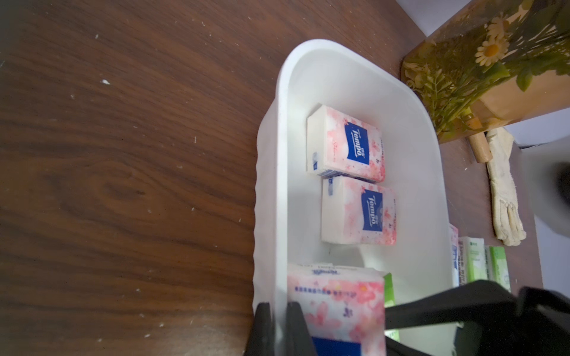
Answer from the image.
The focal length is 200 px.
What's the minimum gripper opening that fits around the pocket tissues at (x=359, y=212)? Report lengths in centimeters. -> 5
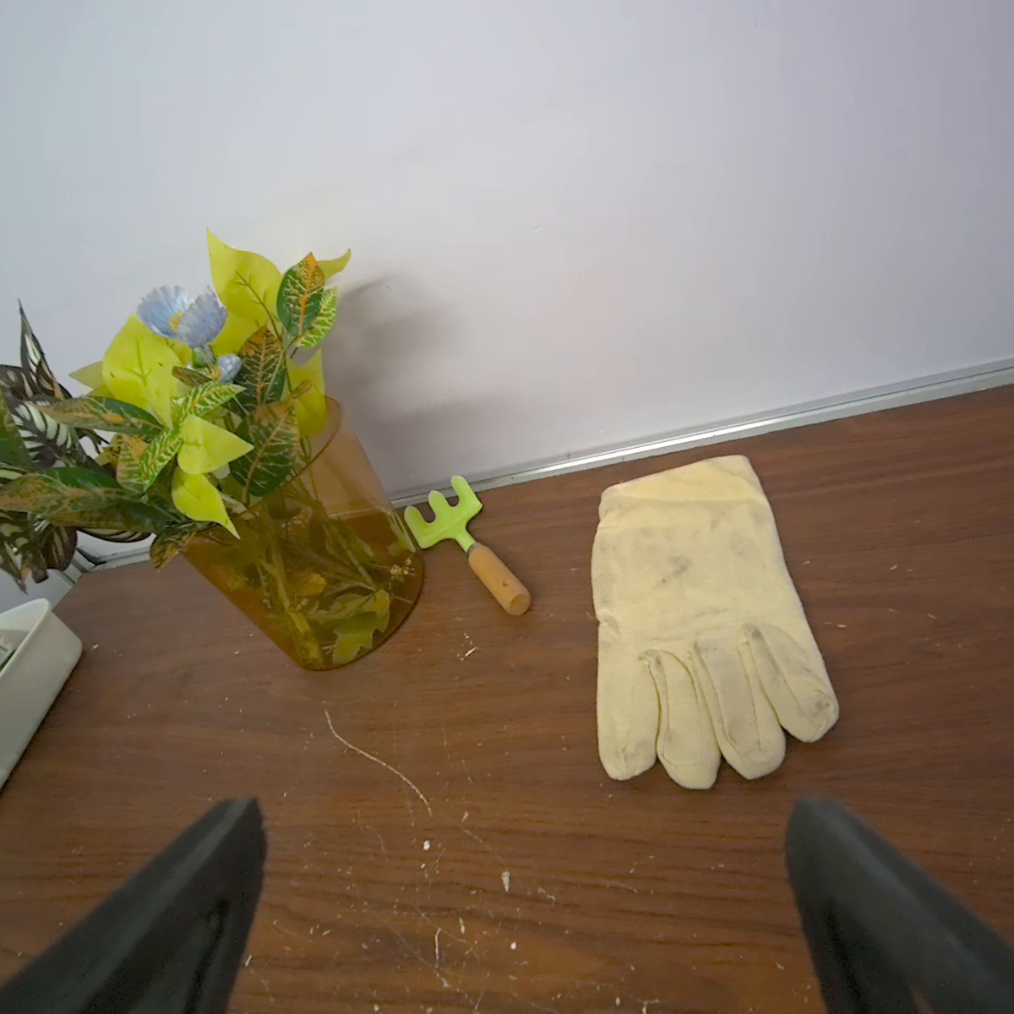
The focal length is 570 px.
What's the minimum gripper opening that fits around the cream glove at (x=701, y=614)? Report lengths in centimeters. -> 13
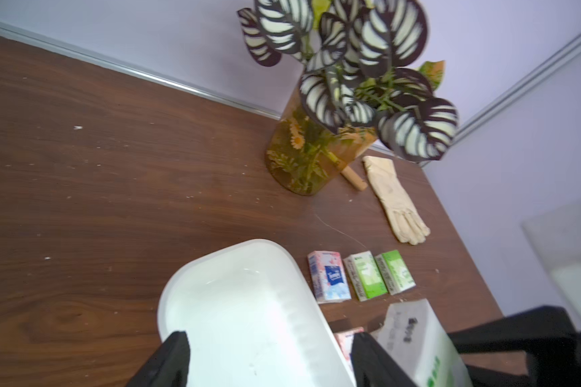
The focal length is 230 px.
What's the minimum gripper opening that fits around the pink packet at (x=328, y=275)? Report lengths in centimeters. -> 6
